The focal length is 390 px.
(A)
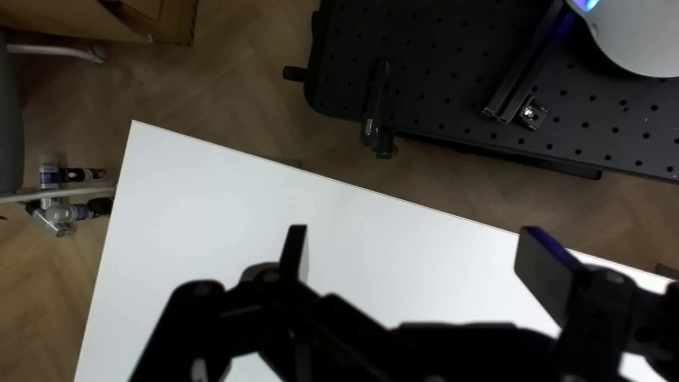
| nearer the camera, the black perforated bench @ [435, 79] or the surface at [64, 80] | black perforated bench @ [435, 79] |
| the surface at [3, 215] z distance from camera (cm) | 159 |
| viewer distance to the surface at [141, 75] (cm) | 150 |
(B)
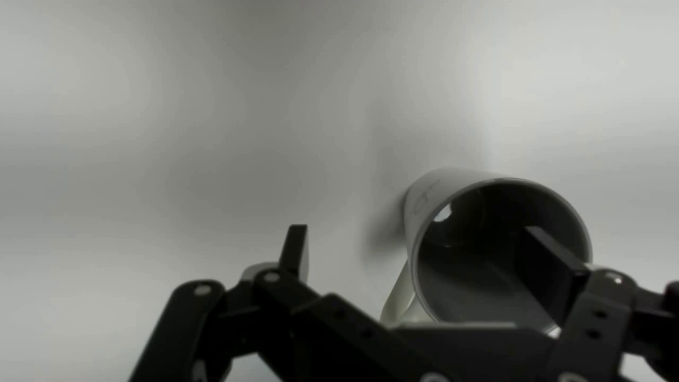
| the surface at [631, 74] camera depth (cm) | 28 |
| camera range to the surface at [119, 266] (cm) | 33 |
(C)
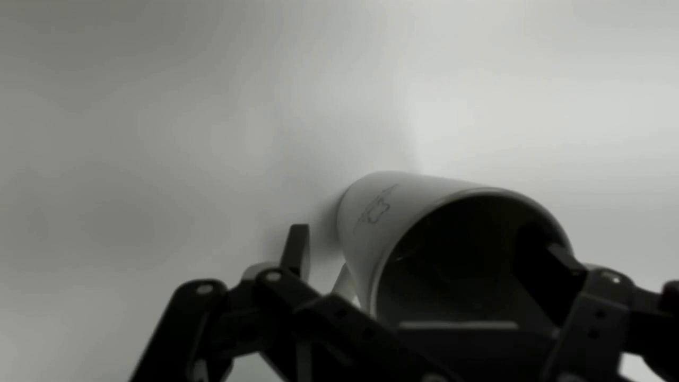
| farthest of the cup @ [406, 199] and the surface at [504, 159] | surface at [504, 159] |
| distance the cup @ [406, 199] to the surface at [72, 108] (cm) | 19 |
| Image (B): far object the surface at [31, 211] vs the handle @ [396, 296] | surface at [31, 211] |
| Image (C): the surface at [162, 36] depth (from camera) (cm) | 22 |
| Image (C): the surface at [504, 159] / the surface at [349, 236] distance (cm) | 14 |
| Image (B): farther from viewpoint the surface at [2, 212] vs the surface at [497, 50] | surface at [2, 212] |
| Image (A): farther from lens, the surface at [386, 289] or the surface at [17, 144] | surface at [17, 144] |
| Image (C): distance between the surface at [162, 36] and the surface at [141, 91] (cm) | 3 |
